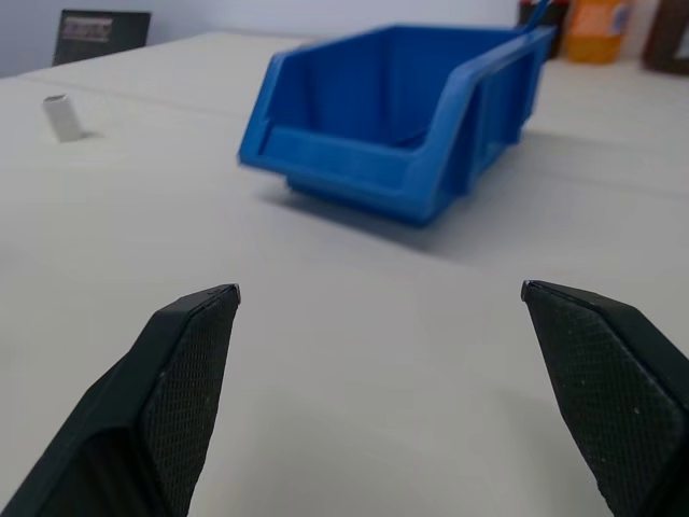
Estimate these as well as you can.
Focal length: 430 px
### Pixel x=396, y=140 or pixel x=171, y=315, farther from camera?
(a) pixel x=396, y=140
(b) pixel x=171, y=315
a

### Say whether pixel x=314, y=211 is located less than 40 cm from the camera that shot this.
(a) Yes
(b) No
a

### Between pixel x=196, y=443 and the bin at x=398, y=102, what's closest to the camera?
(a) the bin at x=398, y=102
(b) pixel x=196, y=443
b

